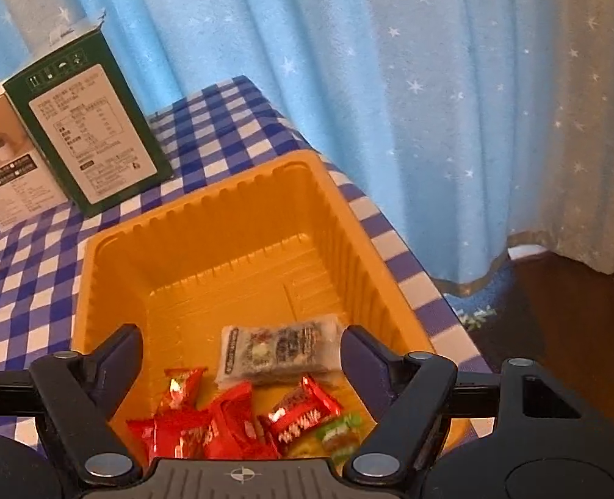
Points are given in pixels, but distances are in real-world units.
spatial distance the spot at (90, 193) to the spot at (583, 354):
113.6 cm
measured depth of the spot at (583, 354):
98.7 cm
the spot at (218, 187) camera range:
37.7 cm
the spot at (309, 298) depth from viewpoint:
35.1 cm
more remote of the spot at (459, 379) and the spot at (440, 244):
The spot at (440, 244)
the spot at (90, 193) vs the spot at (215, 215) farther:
The spot at (90, 193)
